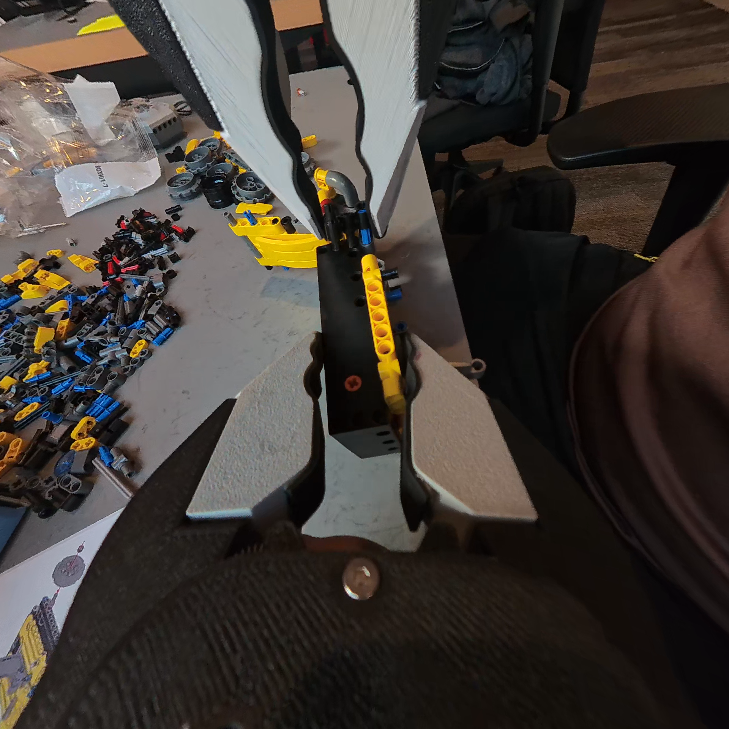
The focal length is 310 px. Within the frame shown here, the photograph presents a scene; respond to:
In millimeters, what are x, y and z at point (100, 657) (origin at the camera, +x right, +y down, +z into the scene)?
(-39, 43, 45)

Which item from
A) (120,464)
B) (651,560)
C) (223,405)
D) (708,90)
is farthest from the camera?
(708,90)

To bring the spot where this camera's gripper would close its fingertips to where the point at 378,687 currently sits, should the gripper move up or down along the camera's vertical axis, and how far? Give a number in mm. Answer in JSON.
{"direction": "down", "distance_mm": 57}

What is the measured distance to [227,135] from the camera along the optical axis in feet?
0.370

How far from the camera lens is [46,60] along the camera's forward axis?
0.479 meters

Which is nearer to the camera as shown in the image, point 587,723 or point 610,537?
point 587,723

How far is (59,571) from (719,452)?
34.2cm

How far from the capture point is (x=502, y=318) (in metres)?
0.310

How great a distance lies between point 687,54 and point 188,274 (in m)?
3.120

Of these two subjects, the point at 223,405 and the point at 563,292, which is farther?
the point at 563,292

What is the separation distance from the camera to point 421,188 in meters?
0.295

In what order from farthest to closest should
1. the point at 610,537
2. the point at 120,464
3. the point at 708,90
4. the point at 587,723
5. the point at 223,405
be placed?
the point at 708,90, the point at 120,464, the point at 223,405, the point at 610,537, the point at 587,723

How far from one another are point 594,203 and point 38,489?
1738mm

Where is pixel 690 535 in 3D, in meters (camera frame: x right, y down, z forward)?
(0.179, 0.094, 0.168)

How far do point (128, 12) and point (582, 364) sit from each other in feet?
1.050

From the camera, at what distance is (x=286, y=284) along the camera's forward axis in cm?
24.9

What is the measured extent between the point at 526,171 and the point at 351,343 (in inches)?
30.18

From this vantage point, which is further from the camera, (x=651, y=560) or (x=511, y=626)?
(x=651, y=560)

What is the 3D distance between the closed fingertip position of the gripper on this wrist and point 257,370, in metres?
0.094

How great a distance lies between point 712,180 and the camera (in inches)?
12.45

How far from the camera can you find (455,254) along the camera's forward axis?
0.356 meters

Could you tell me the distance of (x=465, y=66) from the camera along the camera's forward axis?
79.2 cm

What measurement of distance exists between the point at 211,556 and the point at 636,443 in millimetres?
243

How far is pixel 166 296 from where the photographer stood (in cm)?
25.9

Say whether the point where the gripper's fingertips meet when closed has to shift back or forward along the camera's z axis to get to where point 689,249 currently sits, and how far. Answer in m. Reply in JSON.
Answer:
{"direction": "forward", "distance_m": 0.059}

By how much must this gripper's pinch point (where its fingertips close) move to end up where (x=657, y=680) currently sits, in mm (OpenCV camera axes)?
(41, 59, -109)

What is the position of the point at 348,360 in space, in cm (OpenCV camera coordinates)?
(-0.7, -0.2, 13.2)
